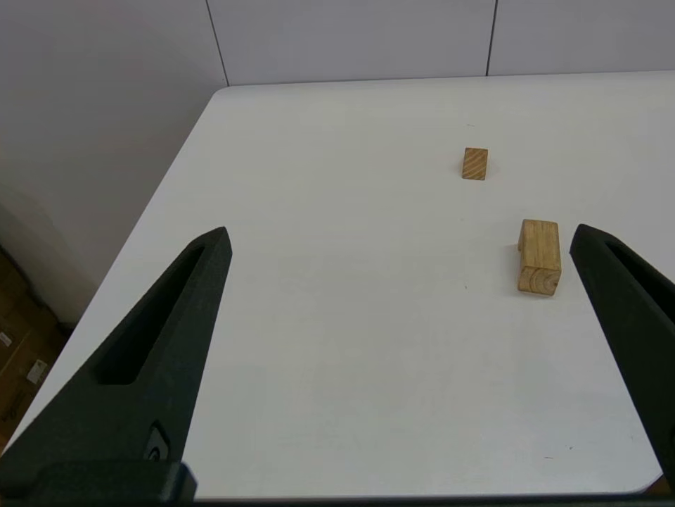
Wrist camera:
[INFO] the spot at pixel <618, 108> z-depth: 0.579 meters
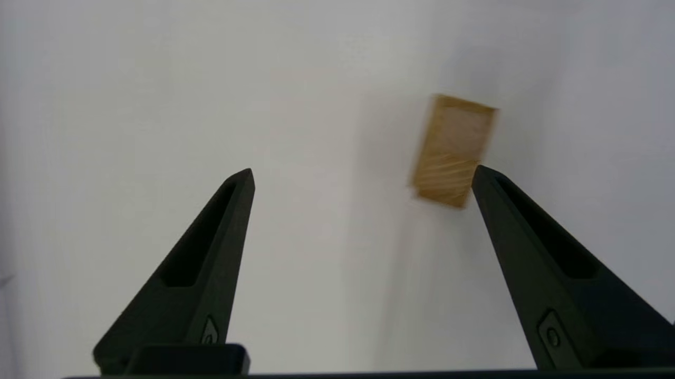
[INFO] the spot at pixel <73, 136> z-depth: 0.292 meters
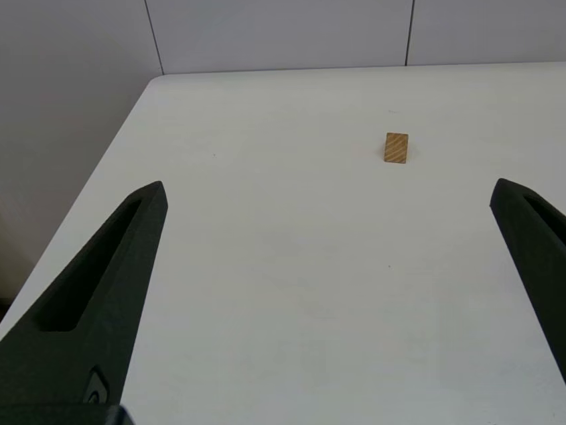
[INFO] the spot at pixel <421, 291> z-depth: 0.355 meters
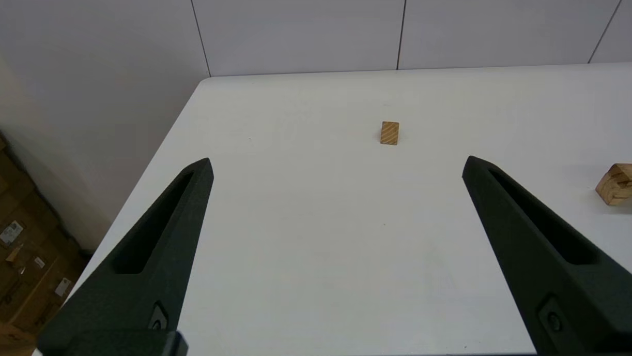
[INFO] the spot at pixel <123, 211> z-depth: 0.409 meters
